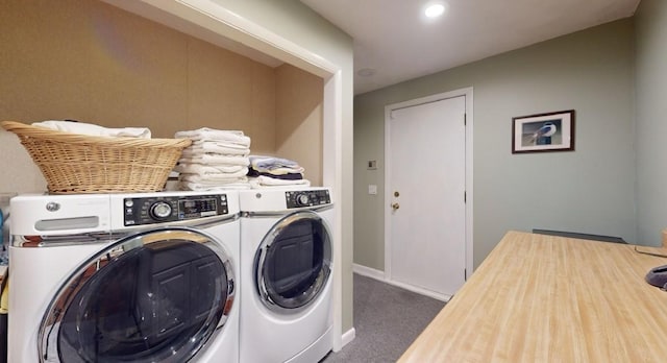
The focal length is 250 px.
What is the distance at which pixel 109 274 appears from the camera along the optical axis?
0.81 meters

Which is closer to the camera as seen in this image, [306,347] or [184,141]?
[184,141]

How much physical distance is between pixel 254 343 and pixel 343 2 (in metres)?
1.92

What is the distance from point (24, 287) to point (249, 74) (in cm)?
189

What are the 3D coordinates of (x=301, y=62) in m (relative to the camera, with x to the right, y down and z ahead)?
(-0.20, -0.73, 1.56)

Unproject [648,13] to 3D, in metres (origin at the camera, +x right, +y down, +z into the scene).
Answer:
(1.78, -0.95, 1.44)

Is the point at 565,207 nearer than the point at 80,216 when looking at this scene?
No

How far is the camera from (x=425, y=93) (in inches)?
105

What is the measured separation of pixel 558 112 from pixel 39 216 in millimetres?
2919

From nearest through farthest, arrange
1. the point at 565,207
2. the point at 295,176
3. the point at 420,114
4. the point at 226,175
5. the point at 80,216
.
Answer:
the point at 80,216 → the point at 226,175 → the point at 295,176 → the point at 565,207 → the point at 420,114

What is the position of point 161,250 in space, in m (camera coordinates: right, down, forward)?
(-0.62, 0.25, 0.91)

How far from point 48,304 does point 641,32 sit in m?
3.06

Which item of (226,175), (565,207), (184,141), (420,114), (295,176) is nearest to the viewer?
(184,141)

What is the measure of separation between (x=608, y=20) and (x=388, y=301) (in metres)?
2.77

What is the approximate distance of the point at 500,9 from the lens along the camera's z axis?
5.33 feet

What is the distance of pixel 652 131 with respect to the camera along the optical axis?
1420 millimetres

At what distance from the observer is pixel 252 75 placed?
2158mm

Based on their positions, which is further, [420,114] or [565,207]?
[420,114]

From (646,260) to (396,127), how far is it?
2167mm

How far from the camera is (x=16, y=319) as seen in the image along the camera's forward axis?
68 centimetres

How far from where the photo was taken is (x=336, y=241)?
5.81 feet

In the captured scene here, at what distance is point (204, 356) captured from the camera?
0.99m

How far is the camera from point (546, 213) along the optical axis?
6.67 ft
